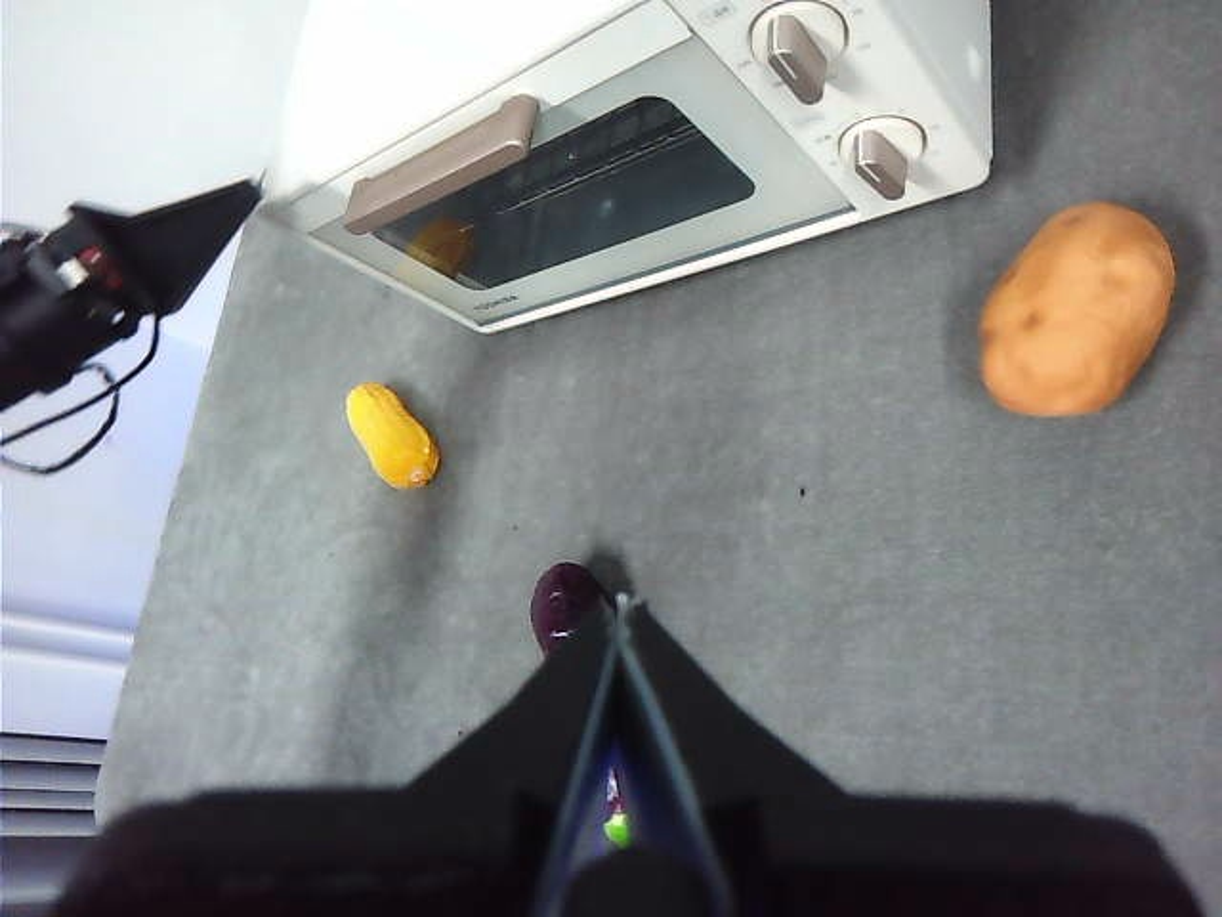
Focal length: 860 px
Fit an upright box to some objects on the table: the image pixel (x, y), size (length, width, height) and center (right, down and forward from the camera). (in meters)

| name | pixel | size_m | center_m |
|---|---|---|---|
| brown potato | [1066, 329] | [0.088, 0.056, 0.055] | [0.194, -0.054, 0.353] |

